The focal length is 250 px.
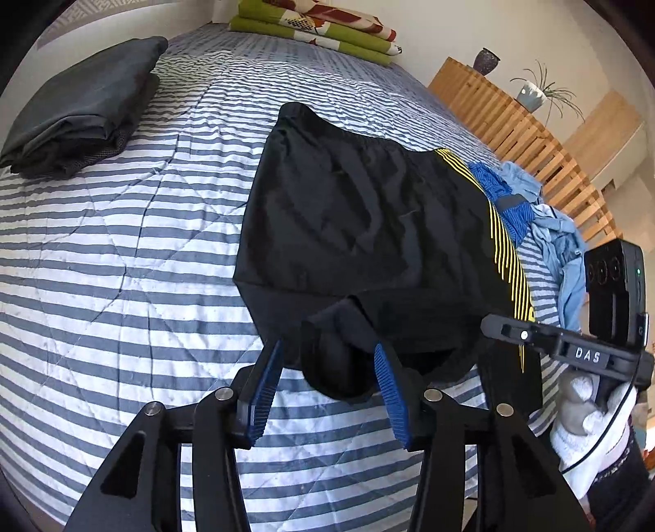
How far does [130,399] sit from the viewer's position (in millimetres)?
134

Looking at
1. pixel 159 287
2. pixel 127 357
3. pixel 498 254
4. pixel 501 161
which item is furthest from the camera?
pixel 501 161

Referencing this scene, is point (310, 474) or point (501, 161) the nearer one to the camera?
point (310, 474)

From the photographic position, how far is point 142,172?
22.3cm

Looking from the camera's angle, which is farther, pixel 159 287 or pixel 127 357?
pixel 159 287

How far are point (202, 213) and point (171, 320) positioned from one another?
11.4 centimetres

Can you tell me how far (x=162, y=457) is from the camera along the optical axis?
0.047m

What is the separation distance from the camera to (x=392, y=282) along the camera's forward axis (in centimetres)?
26.0

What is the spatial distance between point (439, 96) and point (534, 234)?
3.528 ft

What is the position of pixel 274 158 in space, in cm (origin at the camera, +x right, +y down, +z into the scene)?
(-6.8, -15.4, 28.7)

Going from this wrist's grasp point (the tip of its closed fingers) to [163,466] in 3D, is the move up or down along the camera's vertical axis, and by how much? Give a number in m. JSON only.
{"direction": "down", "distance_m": 0.019}

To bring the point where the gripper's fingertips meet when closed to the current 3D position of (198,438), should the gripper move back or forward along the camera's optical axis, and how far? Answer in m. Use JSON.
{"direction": "back", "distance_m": 0.077}

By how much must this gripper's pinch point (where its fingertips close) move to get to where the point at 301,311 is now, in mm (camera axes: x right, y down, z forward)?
(-23, -8, 84)

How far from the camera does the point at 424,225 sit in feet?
1.062

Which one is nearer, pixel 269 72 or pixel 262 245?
pixel 262 245

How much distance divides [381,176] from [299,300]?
0.760 ft

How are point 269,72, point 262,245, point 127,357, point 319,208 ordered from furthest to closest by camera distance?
point 269,72 > point 319,208 > point 262,245 > point 127,357

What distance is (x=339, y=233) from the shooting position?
267mm

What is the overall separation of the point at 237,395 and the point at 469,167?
652 mm

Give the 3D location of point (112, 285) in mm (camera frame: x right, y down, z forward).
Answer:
(-195, 5, 165)

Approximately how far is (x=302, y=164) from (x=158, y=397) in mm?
297

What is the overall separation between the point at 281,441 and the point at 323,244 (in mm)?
187

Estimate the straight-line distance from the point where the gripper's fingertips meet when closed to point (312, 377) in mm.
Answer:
59

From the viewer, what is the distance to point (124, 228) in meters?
0.190

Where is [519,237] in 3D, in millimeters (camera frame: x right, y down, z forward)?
(405, -89, 416)

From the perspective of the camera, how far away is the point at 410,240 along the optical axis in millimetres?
296

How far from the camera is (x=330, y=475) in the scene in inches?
6.31
